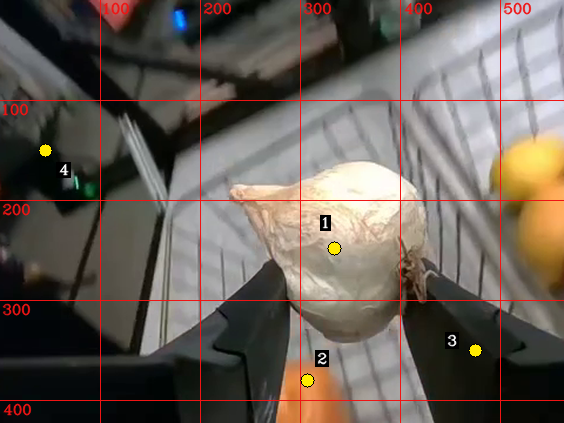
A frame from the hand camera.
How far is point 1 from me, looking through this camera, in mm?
92 millimetres
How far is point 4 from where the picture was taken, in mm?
720 millimetres
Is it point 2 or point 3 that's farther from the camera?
point 2
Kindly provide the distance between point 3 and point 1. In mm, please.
39 millimetres
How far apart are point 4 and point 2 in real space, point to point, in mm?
671 millimetres
